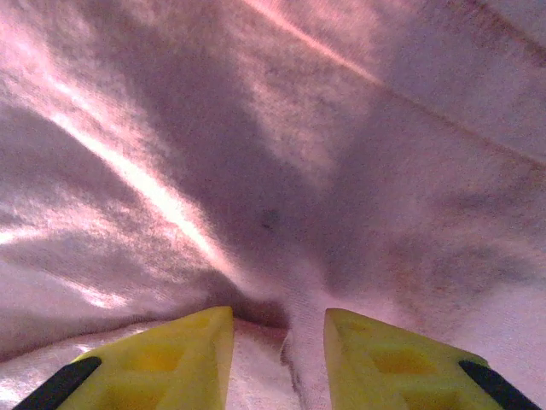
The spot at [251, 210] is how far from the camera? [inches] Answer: The depth is 3.7in.
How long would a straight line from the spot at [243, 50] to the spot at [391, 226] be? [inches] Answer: Looks like 2.4in.
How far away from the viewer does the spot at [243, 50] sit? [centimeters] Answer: Roughly 7.8cm from the viewpoint.
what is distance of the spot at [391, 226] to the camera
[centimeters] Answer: 9.3cm from the camera.
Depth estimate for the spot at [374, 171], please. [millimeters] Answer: Estimated at 88mm.
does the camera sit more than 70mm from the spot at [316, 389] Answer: Yes
